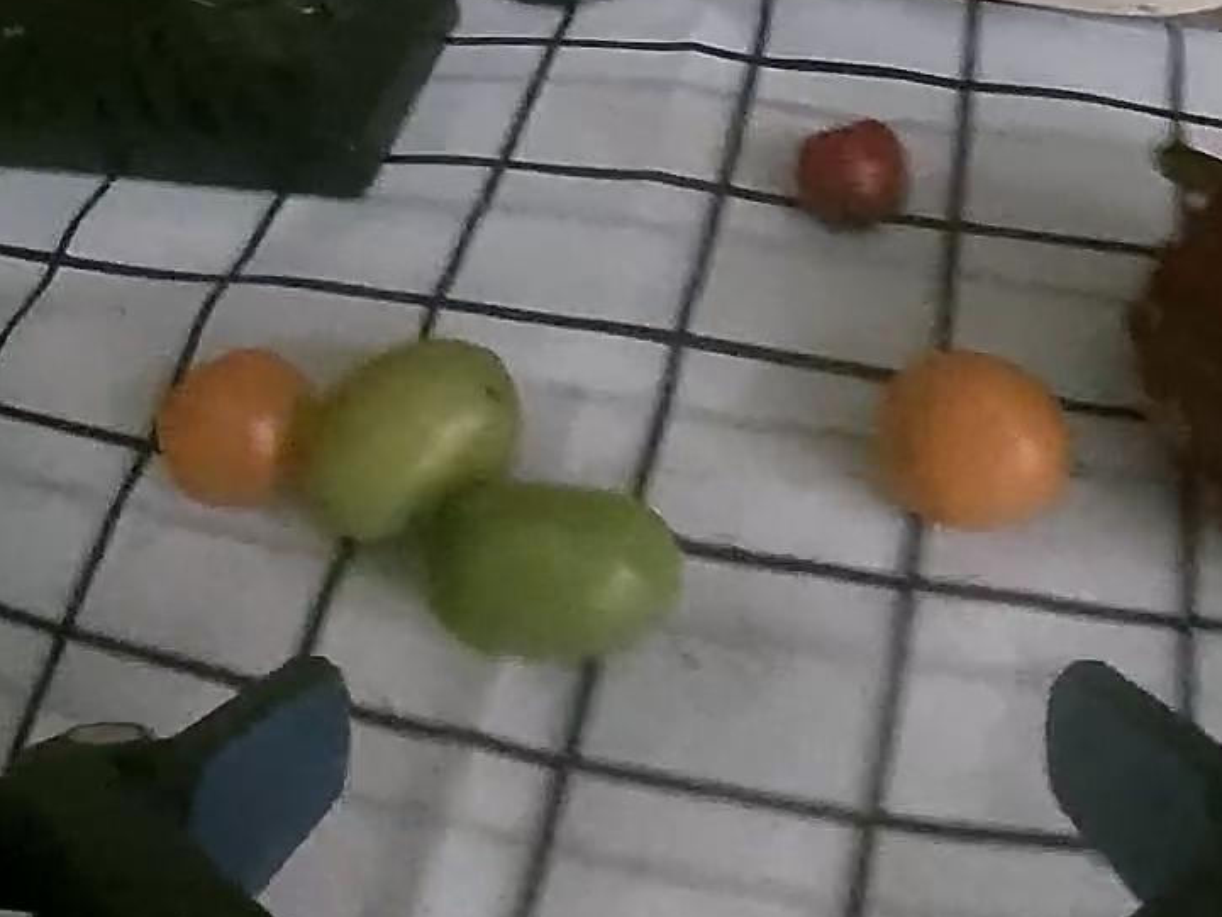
Return the name of the smaller real object: the black power bank or the small dark red fruit at pixel 855,172.
Answer: the small dark red fruit
To reach the small dark red fruit at pixel 855,172, does the black power bank need to go left or right, judging by the image?
Answer: right
